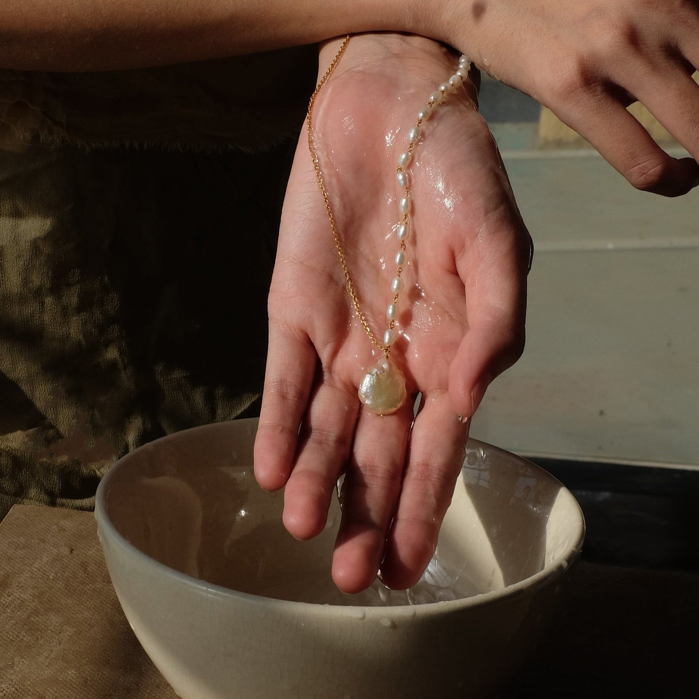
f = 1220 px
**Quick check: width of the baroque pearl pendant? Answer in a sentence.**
The baroque pearl pendant has a width of 1.7 cm.

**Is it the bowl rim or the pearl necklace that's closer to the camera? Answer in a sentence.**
Comparing the bowl rim and the pearl necklace, the smaller distance from the camera belongs to the bowl rim.

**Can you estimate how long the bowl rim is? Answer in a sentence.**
The longest measurement of the bowl rim is around 13.0 cm.

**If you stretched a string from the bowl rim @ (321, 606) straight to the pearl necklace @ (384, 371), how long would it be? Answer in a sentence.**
Taking depth into account, the bowl rim @ (321, 606) and the pearl necklace @ (384, 371) are 12.9 cm apart.

